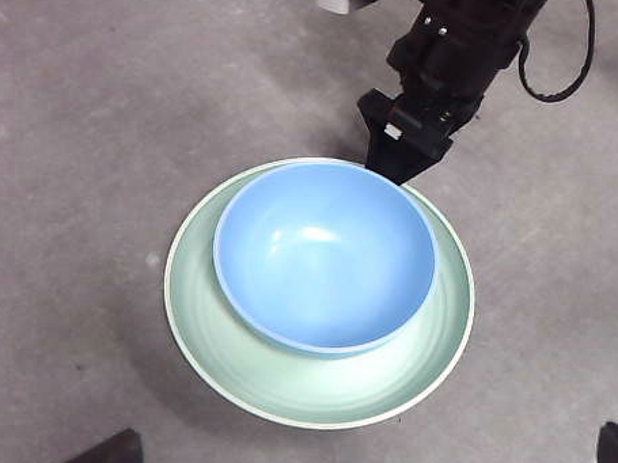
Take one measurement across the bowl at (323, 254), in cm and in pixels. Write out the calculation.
Physical size ≈ 14.0 cm
Opposite edges: (213, 259), (436, 259)
Size in the image = 436 − 213 = 223 px
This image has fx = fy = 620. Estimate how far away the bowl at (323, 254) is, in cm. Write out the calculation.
Distance = focal length × physical size ÷ size in the image = 620 × 14.0 ÷ 223 = 38.9 cm
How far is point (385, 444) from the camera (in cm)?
38.1
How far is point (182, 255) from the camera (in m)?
0.401
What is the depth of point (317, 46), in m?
0.533
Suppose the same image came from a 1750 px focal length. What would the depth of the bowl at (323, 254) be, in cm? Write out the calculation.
Distance = focal length × physical size ÷ size in the image = 1750 × 14.0 ÷ 223 = 109.9 cm
